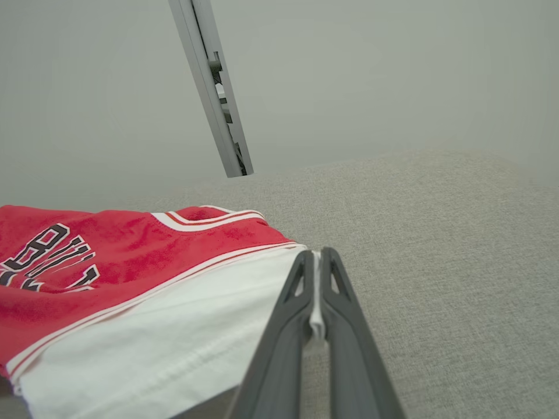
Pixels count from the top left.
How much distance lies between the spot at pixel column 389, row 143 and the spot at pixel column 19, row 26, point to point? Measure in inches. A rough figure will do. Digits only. 30
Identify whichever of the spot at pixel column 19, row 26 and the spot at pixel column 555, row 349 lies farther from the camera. spot at pixel column 19, row 26
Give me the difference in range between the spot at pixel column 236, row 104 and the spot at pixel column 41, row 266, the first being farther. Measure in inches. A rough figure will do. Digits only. 16
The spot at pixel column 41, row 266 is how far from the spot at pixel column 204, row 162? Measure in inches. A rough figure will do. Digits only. 19
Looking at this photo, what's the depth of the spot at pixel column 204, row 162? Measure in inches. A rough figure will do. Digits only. 28
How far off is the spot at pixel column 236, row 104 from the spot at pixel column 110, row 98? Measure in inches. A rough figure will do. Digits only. 10
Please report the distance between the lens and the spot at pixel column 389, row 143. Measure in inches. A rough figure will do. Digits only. 27
